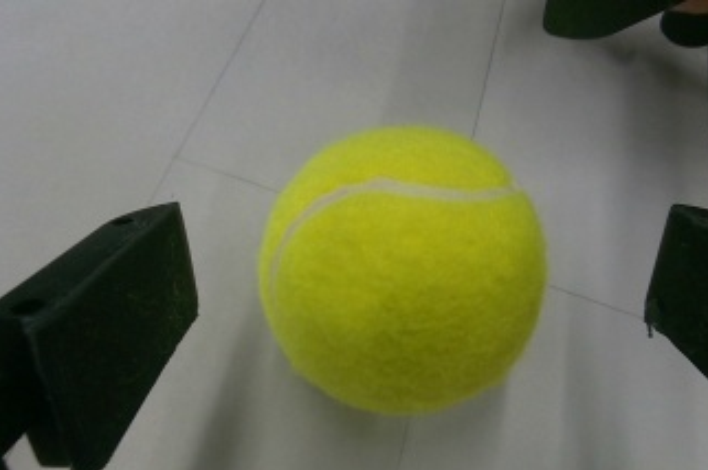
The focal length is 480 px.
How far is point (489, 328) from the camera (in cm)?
8.9
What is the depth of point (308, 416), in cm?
12.9
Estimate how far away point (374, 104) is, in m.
0.178
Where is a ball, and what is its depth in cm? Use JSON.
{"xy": [403, 255], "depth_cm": 8.4}
